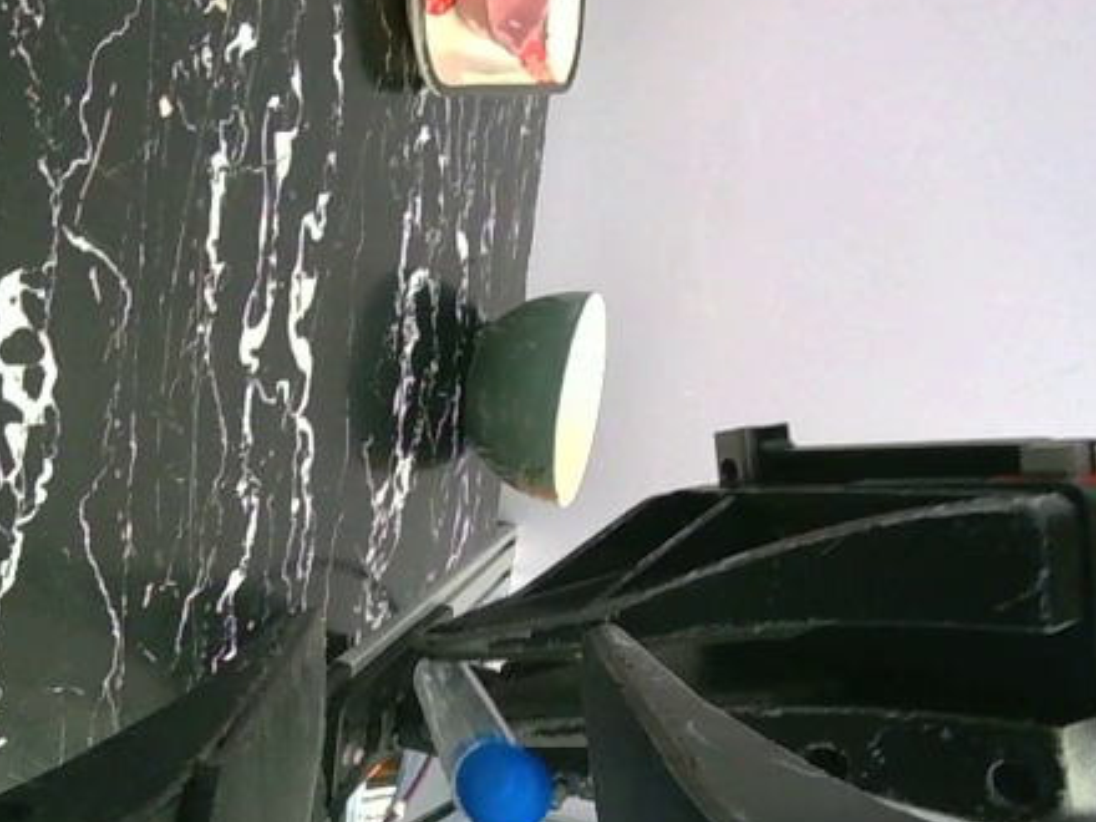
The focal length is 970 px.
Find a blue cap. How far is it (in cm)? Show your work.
Position in the image: (501, 783)
Edge pixels: (472, 820), (535, 757)
Size in the image = √((535 − 472)² + (820 − 757)²) = 89 px
Actual size ≈ 1.2 cm
Distance from the camera = focal length × actual size ÷ size in the image = 970 × 1.2 ÷ 89 = 13.1 cm
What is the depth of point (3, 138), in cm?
24.9
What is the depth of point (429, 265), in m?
0.57
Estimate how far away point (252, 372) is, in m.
0.40
